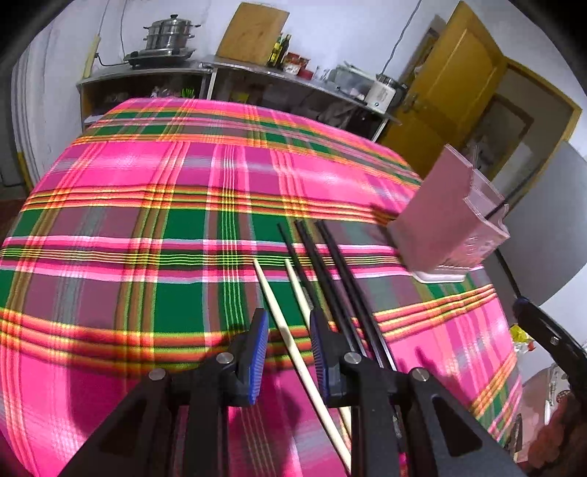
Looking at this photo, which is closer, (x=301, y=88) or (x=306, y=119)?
(x=306, y=119)

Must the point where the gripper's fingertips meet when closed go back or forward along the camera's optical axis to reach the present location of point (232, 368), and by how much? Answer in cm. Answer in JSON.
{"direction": "back", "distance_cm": 5.6}

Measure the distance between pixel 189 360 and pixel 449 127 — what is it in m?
2.053

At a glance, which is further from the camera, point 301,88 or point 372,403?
point 301,88

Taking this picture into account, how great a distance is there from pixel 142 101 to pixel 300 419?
1.908 feet

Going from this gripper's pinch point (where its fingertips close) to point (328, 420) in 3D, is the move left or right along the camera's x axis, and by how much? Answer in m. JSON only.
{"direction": "right", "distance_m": 0.026}

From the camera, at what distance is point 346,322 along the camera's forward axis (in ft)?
0.567

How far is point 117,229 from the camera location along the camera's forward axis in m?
0.149

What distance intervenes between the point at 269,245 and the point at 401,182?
1.230 ft

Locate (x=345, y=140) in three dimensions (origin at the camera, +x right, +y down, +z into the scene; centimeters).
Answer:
(12.8, -27.2, 46.7)

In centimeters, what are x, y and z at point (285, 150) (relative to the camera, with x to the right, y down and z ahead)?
(-0.8, -16.1, 31.5)

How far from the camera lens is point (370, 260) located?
229mm

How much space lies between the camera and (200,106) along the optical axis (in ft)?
1.156

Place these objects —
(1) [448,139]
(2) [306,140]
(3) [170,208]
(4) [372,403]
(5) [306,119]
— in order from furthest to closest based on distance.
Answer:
1. (1) [448,139]
2. (5) [306,119]
3. (2) [306,140]
4. (3) [170,208]
5. (4) [372,403]

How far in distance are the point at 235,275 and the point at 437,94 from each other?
176.1cm

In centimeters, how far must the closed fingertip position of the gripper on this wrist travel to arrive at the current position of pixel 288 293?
4.4

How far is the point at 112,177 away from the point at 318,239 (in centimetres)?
23.5

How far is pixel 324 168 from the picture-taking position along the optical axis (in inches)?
12.43

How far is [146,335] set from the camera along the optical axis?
0.384 ft

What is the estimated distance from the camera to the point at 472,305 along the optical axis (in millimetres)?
259

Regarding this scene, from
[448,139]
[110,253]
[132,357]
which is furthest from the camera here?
[448,139]

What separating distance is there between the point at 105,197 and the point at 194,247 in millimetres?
115

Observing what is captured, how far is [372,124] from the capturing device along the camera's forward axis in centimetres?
125.3

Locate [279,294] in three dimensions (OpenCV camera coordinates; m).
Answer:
(-0.009, 0.029, 0.171)

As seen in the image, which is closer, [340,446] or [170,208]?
[340,446]

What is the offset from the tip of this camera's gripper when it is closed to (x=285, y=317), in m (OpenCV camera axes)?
(-0.004, 0.010, 0.030)

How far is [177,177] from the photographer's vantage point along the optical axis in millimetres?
206
